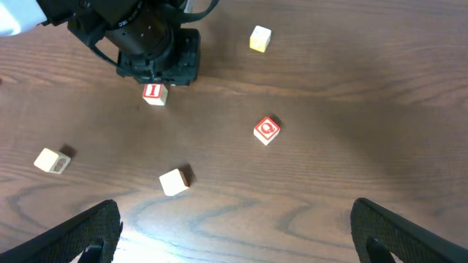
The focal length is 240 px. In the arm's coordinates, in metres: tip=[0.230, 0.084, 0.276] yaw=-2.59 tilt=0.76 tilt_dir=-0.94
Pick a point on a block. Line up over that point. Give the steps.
Block: pixel (53, 161)
Going straight down, the gripper lands at: (244, 212)
Error right in the image ≈ -0.305 m
Error up in the image ≈ 0.074 m
Image right, in the arm's axes = (cos(yaw), sin(yaw)) = (cos(-2.59), sin(-2.59)) = (-0.852, -0.524)
Image up, in the arm's axes = (-sin(yaw), cos(yaw)) = (0.524, -0.852)
Move = error right × image right + error up × image up = -0.305 × (-0.852, -0.524) + 0.074 × (0.524, -0.852) = (0.299, 0.097) m
New position = tip + move = (0.230, 0.084) + (0.299, 0.097) = (0.529, 0.181) m
Length of the move = √(0.299² + 0.097²) = 0.314 m
Lined up already (within 0.02 m)? 0.314 ≥ 0.02, so no
